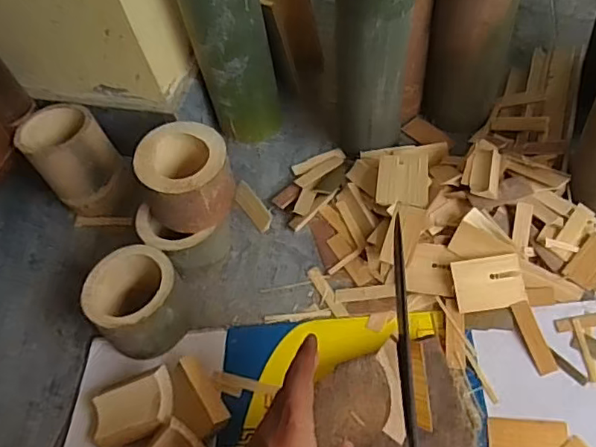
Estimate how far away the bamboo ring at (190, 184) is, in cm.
57.9
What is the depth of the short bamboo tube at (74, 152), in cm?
67.4
